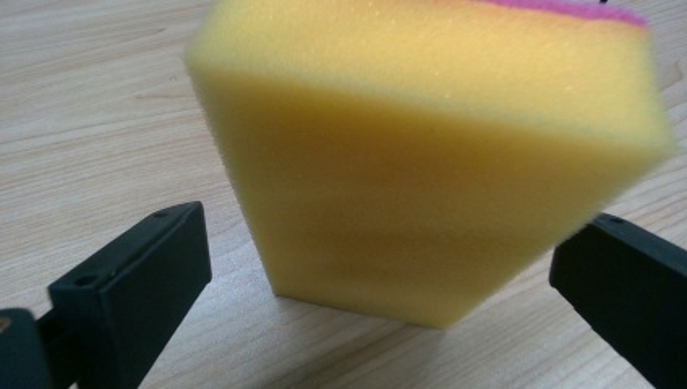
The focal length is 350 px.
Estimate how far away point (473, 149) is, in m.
0.053
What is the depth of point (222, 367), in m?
0.126
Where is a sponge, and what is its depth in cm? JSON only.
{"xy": [435, 127], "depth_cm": 5.1}
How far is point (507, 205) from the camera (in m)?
0.062
